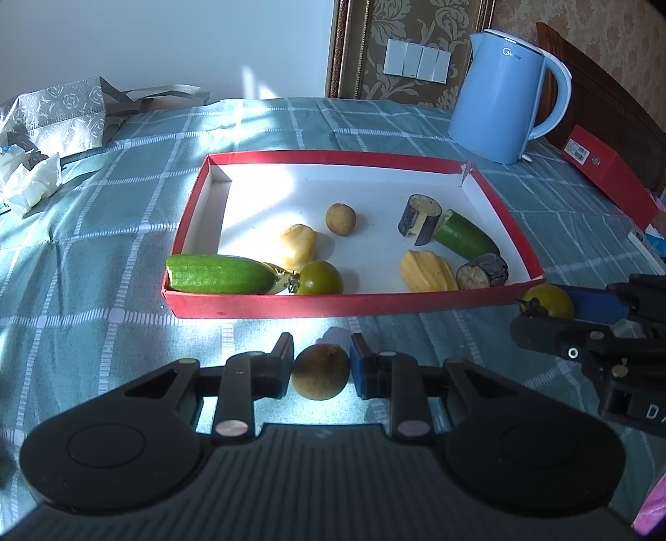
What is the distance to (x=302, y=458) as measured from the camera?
5.0 centimetres

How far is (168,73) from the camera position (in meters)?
0.566

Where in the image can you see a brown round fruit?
(320, 372)

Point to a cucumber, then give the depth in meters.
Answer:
[218,274], 0.199 meters

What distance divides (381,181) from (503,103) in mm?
299

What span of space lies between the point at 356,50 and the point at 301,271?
59.2cm

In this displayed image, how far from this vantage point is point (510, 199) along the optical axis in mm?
381

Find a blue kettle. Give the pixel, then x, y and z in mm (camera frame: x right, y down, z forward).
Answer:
[499, 95], at (296, -283, 402)

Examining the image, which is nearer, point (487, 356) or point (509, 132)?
point (487, 356)

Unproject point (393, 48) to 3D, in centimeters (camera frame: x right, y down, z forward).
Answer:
(15.9, -48.9, 56.6)

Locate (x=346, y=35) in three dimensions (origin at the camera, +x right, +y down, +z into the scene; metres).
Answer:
(0.050, -0.484, 0.524)

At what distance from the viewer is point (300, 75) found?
64.6cm

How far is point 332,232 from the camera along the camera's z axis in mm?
274

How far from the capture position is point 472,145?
0.472 meters

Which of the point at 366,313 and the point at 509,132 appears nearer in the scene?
the point at 366,313

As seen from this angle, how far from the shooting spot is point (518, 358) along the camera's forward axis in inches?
8.25

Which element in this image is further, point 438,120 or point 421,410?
point 438,120

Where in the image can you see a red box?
(603, 171)

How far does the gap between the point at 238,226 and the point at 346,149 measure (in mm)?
213

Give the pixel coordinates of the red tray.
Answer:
(267, 306)

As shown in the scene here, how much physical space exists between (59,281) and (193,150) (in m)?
0.248

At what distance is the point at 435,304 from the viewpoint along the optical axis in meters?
0.221
